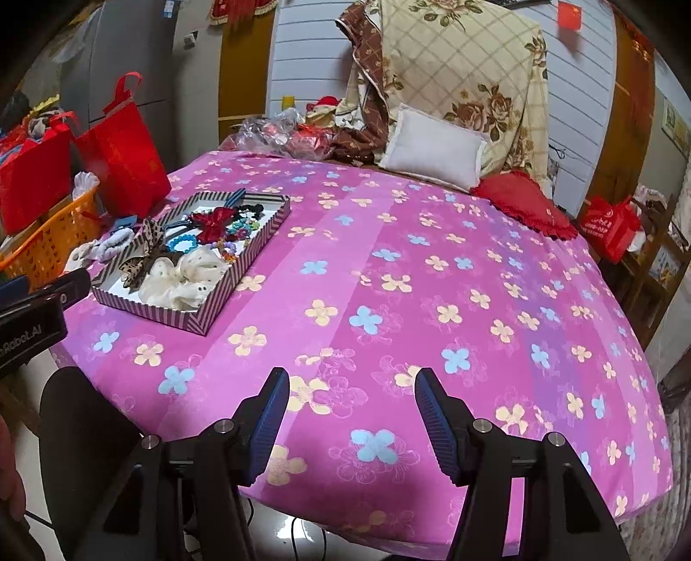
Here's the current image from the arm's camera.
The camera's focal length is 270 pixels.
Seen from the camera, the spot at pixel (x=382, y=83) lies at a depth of 81.6 centimetres.
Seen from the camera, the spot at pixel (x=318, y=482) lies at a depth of 18.0 centimetres.
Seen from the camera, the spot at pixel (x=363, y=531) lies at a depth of 15.2 centimetres.
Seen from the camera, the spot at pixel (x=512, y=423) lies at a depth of 22.6 centimetres.
